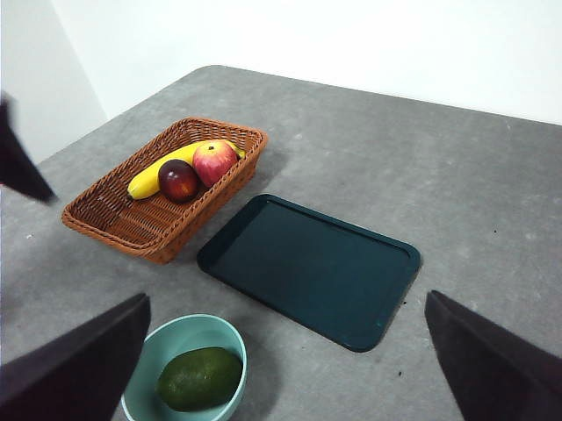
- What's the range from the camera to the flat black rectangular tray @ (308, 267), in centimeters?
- 50.9 centimeters.
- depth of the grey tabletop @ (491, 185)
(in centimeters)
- 58.3 centimeters.
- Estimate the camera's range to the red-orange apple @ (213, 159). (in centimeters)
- 59.5 centimeters.
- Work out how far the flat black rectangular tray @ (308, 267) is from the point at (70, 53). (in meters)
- 1.218 meters.
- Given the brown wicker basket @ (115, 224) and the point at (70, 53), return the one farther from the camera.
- The point at (70, 53).
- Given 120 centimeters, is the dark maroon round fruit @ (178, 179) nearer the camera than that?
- Yes.
